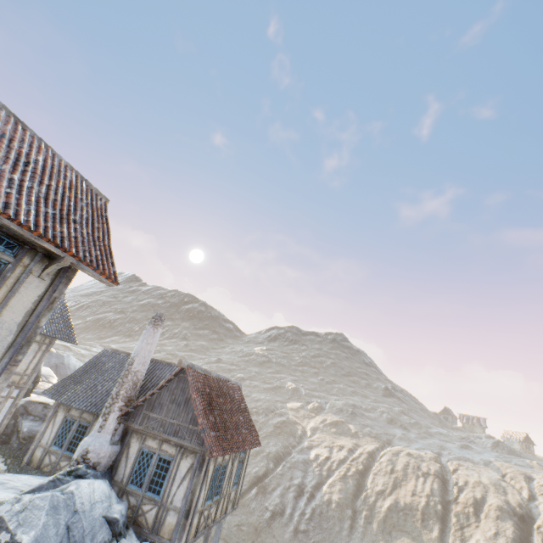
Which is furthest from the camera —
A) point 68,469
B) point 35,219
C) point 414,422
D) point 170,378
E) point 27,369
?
point 414,422

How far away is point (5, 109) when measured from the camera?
263 inches

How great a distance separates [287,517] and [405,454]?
2279 cm

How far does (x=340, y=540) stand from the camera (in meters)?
27.4

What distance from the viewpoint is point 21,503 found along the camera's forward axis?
7477 mm

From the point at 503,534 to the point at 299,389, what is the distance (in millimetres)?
45546

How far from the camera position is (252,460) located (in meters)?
37.5

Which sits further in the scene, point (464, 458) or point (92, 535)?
point (464, 458)

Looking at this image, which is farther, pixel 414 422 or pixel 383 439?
pixel 414 422

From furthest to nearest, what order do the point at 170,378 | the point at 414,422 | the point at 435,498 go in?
the point at 414,422
the point at 435,498
the point at 170,378

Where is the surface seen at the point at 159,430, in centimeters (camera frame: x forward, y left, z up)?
(1145, 474, -671)

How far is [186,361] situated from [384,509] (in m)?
34.2

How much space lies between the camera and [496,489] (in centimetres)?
3444

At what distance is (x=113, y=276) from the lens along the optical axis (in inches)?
277

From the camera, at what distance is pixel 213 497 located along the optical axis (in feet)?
38.2

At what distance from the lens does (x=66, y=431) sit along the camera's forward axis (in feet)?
43.0

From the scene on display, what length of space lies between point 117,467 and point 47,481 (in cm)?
305

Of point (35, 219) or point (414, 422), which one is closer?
point (35, 219)

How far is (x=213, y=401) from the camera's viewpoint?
43.1 feet

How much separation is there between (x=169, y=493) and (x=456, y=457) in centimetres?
5316

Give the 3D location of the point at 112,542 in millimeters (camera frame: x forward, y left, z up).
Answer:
(8555, 5013, -8541)

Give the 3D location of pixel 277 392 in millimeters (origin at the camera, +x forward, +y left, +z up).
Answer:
(66562, -1560, -29641)

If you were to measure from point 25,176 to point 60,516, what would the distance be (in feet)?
29.7
